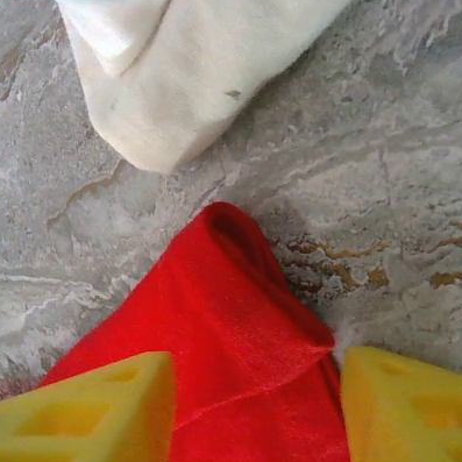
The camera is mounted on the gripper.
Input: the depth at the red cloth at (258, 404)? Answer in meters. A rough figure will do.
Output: 0.10 m
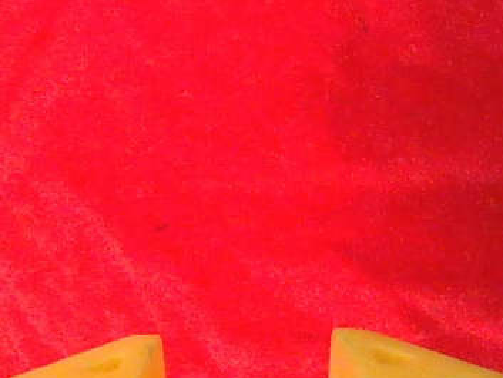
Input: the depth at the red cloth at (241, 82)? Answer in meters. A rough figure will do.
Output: 0.14 m
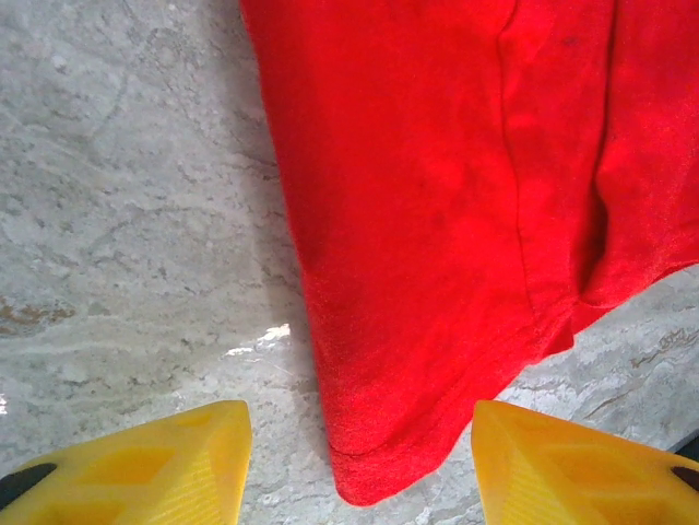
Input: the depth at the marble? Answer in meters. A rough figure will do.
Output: 0.10 m
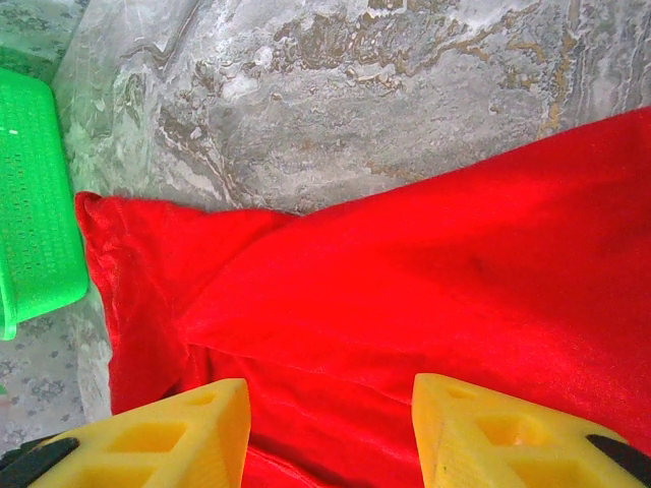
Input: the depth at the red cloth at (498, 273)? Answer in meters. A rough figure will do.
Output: 0.15 m
